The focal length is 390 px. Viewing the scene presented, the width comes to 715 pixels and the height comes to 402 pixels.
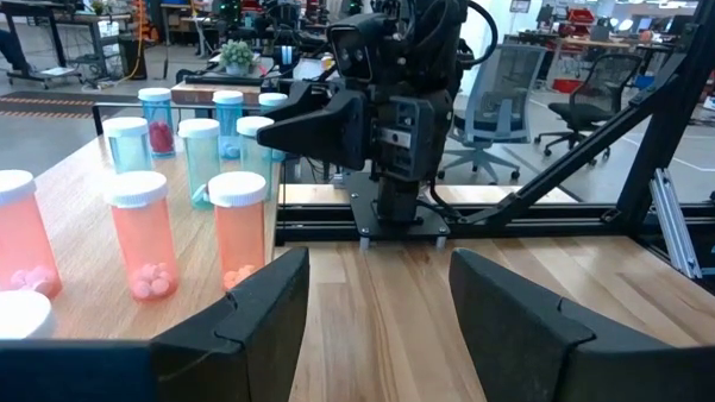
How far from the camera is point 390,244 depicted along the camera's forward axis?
52.6cm

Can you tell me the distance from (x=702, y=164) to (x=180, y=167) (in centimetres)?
409.0

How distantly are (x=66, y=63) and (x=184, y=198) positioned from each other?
5537 mm

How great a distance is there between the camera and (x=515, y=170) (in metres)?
2.99

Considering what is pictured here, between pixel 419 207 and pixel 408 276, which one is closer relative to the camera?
pixel 408 276

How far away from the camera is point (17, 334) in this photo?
0.09 metres

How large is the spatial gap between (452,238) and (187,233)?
0.39m

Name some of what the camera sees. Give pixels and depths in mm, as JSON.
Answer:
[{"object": "pink bottles", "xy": [142, 239], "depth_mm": 178}]

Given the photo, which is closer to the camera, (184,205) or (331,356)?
(184,205)

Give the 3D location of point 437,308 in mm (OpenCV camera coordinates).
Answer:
(86, 116, 418)

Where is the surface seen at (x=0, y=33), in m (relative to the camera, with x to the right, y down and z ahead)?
(-3.706, -1.734, 3.911)

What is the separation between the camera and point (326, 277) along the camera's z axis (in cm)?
45.2

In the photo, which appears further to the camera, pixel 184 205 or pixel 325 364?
pixel 325 364

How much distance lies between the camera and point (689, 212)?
640 millimetres

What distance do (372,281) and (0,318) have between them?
1.234 ft

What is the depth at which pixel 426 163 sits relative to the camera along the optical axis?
32.9 centimetres

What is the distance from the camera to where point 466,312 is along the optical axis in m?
0.10

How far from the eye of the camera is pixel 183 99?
1.36 m
